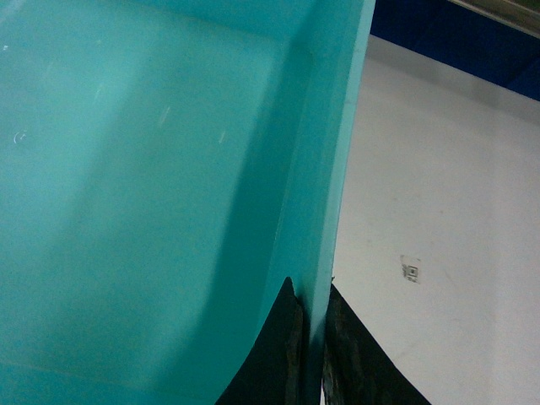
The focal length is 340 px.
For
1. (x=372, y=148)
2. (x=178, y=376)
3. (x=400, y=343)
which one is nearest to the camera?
(x=178, y=376)

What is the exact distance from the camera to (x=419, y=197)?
293mm

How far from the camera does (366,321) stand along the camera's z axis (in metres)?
0.246

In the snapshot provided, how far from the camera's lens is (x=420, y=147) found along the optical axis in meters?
0.313

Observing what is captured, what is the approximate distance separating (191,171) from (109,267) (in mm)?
66

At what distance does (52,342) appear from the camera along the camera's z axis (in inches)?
6.32

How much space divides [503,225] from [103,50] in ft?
1.118

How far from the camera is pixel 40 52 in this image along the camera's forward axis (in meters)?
0.198

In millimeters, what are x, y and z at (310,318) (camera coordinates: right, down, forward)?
(8, 26, 81)

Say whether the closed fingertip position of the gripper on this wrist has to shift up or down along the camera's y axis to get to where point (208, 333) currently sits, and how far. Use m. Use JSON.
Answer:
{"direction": "down", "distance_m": 0.039}

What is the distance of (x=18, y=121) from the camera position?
0.186m

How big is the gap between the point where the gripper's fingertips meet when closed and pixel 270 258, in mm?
80

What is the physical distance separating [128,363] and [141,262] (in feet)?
0.158

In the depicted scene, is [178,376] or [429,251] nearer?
[178,376]

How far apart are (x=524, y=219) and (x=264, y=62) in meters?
0.272

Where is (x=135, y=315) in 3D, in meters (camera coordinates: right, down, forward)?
(-0.070, 0.053, 0.168)

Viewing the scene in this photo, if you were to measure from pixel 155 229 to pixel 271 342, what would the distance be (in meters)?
0.127

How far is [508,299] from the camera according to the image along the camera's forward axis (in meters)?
0.276

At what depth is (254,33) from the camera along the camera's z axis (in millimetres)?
220

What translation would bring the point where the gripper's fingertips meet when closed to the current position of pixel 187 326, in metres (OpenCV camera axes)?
(-0.053, 0.036, 0.068)

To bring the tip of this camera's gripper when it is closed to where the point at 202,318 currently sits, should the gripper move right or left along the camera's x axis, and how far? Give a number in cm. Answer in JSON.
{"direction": "left", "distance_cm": 4.6}

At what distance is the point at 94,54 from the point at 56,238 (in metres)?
0.112

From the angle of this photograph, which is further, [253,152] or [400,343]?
[400,343]

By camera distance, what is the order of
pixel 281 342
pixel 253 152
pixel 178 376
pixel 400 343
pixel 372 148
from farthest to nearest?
pixel 372 148 > pixel 400 343 > pixel 253 152 > pixel 178 376 > pixel 281 342

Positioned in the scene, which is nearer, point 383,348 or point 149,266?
point 149,266

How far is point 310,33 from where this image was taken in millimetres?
203

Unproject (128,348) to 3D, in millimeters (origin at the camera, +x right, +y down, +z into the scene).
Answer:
(-71, 68, 163)
